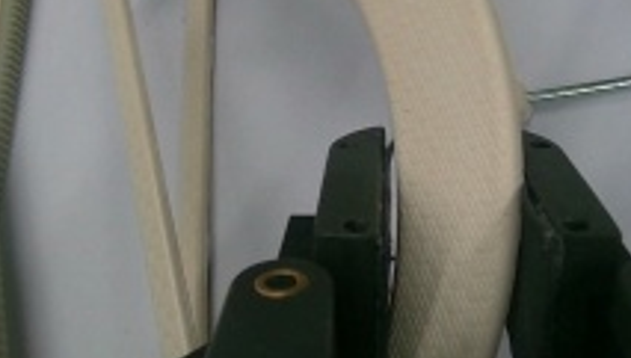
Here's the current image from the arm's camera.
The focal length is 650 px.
**Question:** Are the camera and the spot at x=229, y=122 separated by more than 0.2 m?
**Answer:** Nope

**Question:** Work out which of the spot at x=16, y=93 and the spot at x=312, y=113 is closer to the camera.
**Answer:** The spot at x=312, y=113

**Question:** Estimate the real-world distance between the spot at x=312, y=113 and the spot at x=13, y=258.
**Answer:** Around 0.075 m

**Question:** Camera-to-spot at x=13, y=258 range?
**Answer:** Around 0.152 m

